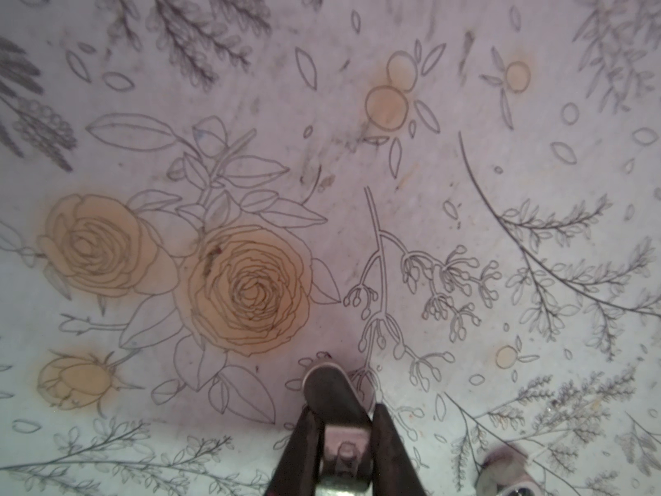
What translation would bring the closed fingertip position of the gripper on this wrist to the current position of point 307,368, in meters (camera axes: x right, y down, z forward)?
(-0.012, -0.016, 0.002)

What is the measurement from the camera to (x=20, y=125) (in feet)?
0.244

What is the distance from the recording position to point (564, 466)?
0.379 feet

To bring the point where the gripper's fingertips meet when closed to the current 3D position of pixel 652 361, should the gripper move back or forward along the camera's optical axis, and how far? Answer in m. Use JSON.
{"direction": "forward", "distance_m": 0.019}

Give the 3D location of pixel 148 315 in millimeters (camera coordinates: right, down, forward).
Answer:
(-54, 19, 86)

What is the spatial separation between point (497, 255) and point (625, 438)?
113mm

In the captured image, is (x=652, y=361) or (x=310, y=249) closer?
(x=310, y=249)

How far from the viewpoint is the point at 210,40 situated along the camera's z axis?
75 millimetres

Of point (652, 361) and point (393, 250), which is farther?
point (652, 361)

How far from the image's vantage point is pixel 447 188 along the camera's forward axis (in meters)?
0.089

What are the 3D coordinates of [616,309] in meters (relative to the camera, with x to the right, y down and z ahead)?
(0.115, 0.023, 0.104)

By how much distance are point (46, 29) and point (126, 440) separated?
0.356ft

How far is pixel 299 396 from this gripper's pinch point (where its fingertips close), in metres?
0.017

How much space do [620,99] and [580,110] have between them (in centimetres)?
1.5

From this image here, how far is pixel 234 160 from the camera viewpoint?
0.265 ft

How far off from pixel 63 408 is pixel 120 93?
0.088m

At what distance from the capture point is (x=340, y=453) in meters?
0.077

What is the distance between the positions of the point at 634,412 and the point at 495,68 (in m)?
0.151

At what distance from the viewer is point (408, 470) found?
6.4 centimetres

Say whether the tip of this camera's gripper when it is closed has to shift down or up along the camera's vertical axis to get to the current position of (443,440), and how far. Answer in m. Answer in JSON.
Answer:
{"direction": "down", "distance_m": 0.017}

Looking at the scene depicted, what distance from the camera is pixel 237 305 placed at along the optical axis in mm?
88

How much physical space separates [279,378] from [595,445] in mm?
145

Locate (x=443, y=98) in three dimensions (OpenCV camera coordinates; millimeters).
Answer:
(34, -42, 84)

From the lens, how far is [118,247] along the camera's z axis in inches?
3.21
